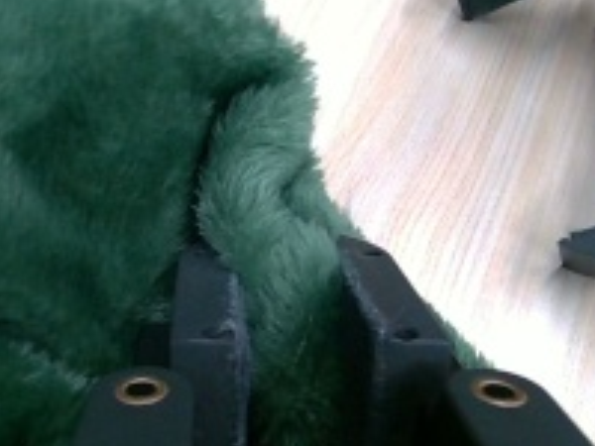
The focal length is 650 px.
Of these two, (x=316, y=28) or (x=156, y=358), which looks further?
(x=316, y=28)

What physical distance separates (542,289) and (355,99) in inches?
2.93

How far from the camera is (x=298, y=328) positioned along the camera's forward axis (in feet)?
0.294

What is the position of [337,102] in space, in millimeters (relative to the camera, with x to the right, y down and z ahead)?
(11, -35, 190)

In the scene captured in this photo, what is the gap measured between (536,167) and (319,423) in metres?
0.142

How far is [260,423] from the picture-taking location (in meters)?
0.089

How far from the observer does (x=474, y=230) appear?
0.186 m

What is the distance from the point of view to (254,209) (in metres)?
0.096

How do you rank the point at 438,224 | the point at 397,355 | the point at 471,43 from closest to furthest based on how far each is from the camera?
the point at 397,355 < the point at 438,224 < the point at 471,43

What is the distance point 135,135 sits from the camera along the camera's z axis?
9.2cm

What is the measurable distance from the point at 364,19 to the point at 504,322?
0.102 metres

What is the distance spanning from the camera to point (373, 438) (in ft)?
0.258

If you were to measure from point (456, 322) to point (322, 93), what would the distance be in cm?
7.4

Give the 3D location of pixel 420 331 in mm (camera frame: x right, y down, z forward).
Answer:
(15, 13, 79)

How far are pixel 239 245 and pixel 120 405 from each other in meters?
0.035

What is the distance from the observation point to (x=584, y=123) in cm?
22.3

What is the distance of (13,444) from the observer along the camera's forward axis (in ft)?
0.260

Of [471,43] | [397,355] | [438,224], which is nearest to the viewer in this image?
[397,355]

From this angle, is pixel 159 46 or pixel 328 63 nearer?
pixel 159 46

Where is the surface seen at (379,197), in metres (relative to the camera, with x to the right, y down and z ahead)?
(0.022, -0.007, 0.179)

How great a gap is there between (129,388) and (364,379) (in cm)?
2.9

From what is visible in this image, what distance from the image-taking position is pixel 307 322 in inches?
3.56

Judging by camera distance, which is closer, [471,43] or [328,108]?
[328,108]
